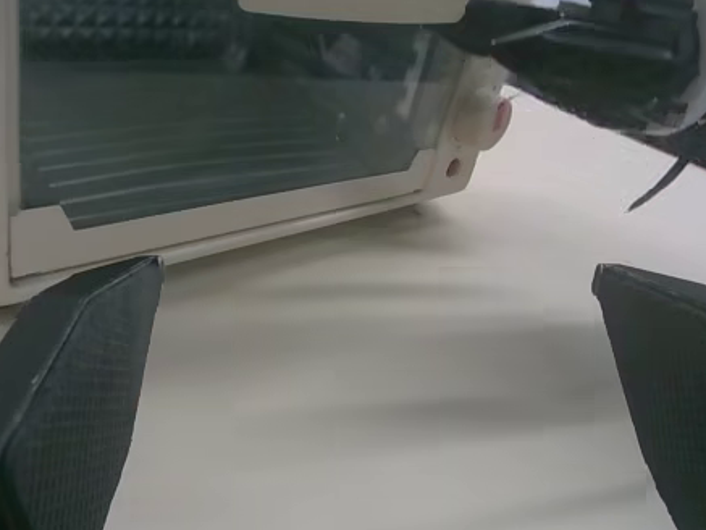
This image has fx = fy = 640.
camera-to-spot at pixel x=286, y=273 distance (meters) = 0.32
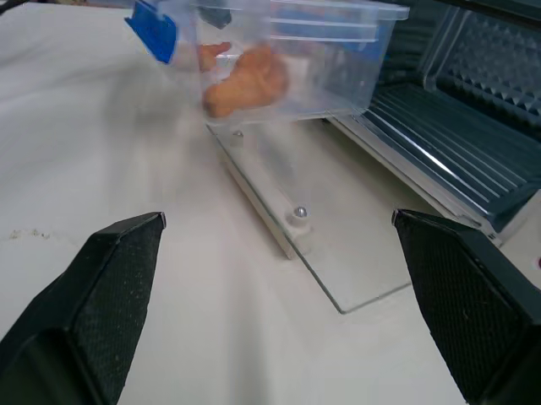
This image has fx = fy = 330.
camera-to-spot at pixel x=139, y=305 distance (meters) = 0.08
